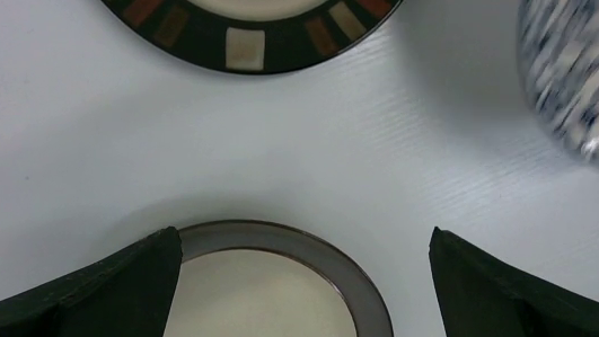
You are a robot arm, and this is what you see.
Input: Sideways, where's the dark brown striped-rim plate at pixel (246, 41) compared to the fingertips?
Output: For the dark brown striped-rim plate at pixel (246, 41): 4cm left.
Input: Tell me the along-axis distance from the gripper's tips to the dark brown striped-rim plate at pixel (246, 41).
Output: 16cm forward.
